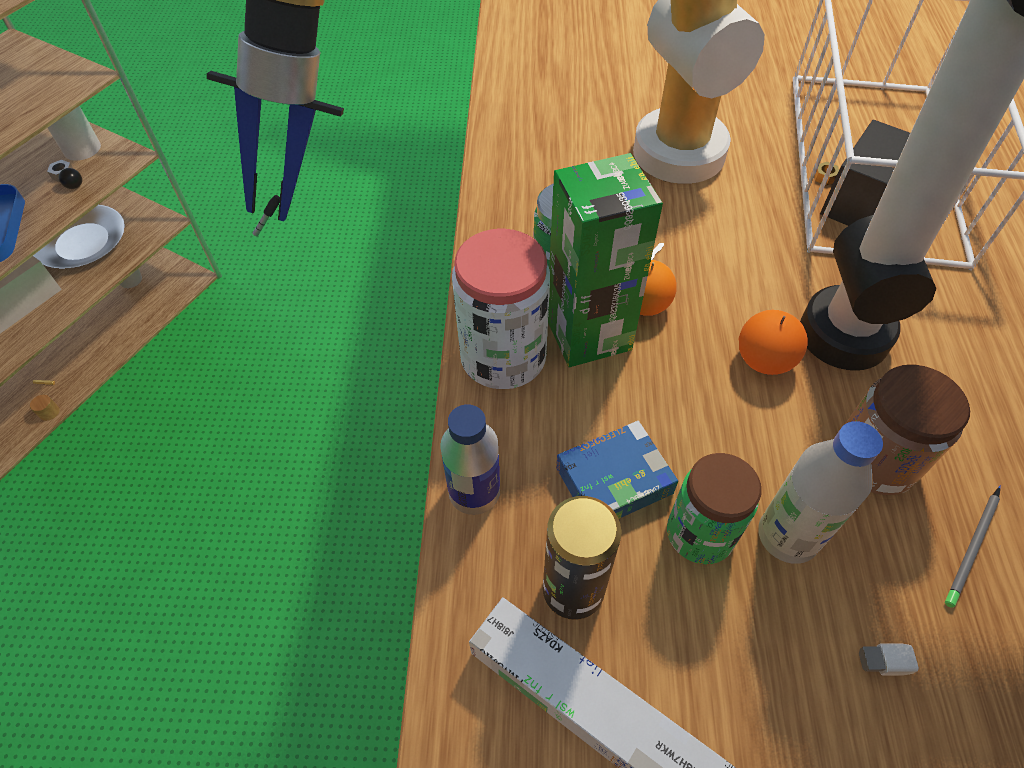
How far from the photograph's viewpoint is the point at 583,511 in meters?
0.540

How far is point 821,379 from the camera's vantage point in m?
0.766

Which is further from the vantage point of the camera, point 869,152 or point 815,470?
point 869,152

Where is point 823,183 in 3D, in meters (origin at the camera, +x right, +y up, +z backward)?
(0.350, 0.225, -0.841)

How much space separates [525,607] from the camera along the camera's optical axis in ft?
2.085

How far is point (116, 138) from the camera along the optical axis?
5.081ft

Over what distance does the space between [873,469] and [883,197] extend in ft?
0.777

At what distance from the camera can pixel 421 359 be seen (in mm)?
1679

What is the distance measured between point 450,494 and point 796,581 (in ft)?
1.020

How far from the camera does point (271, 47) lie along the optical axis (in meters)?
0.651

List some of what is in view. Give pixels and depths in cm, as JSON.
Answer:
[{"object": "pen", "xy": [973, 549], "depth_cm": 65.4}, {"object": "bottle", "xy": [820, 493], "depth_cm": 56.0}]

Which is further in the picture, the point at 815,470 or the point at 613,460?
the point at 613,460

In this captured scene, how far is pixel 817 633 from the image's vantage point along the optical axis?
2.040ft

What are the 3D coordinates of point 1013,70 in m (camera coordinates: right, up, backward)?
(0.341, 0.213, -0.509)

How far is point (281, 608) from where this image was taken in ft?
4.475

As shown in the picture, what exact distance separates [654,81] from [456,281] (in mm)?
565

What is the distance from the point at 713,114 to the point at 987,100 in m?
0.390
